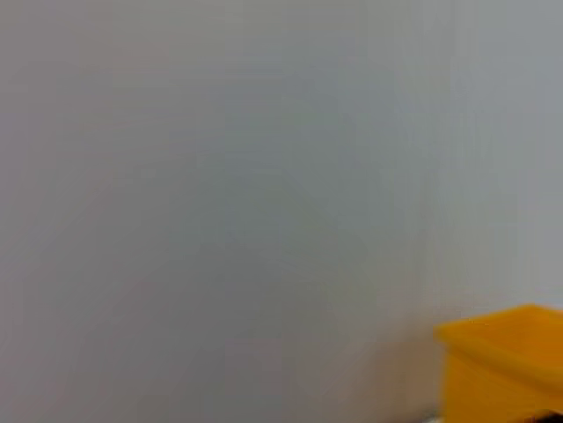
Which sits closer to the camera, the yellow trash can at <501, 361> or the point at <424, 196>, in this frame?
The yellow trash can at <501, 361>
